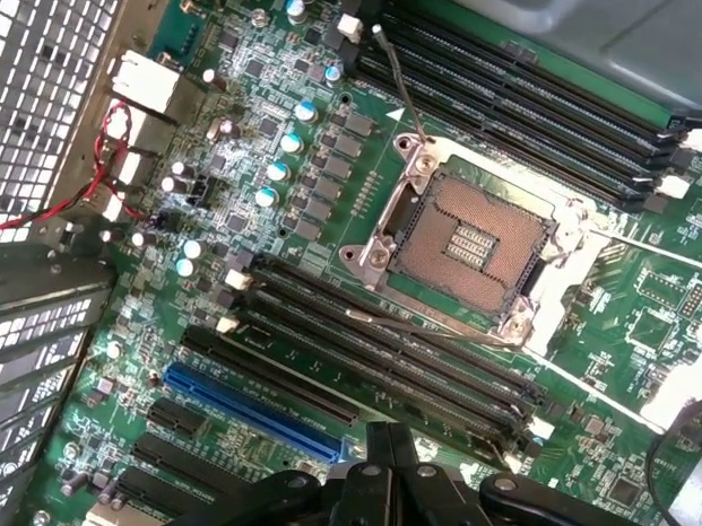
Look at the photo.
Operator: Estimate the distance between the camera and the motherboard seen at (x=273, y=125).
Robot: Around 20.3 cm.
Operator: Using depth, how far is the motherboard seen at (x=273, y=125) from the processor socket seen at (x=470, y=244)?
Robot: That's roughly 10.5 cm.
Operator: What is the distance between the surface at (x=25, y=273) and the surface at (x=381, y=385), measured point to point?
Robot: 15.7 cm or so.
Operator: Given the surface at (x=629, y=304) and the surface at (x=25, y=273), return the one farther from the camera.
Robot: Probably the surface at (x=629, y=304).
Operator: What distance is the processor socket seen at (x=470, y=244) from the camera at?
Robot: It's 20.4 cm away.
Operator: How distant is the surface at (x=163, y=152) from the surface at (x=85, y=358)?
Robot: That's roughly 10.9 cm.
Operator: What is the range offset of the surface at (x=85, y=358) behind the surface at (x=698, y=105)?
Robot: It's 3.6 cm farther away.
